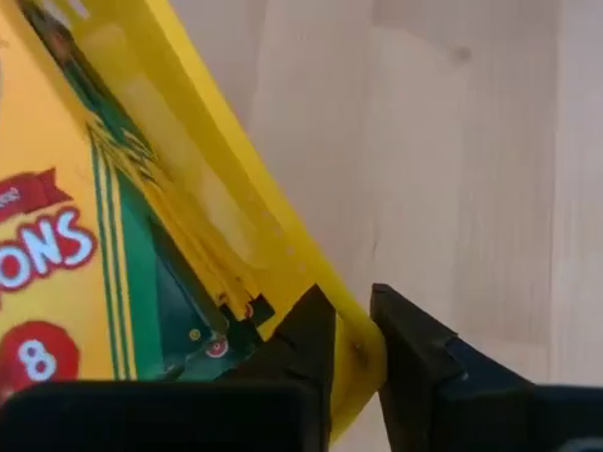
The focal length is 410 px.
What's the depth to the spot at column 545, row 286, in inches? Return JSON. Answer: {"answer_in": 5.7}
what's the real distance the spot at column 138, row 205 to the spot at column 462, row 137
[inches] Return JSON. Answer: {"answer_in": 4.4}
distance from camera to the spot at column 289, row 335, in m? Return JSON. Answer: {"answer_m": 0.074}
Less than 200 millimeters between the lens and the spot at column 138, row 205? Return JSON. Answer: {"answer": true}
